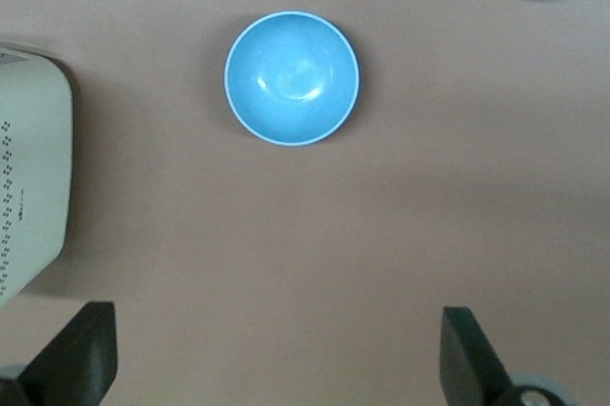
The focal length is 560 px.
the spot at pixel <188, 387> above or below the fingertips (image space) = below
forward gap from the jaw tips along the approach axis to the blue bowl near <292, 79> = 44.3 cm
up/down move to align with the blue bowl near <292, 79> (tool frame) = 7.6 cm up
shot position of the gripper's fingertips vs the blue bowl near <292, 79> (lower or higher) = lower
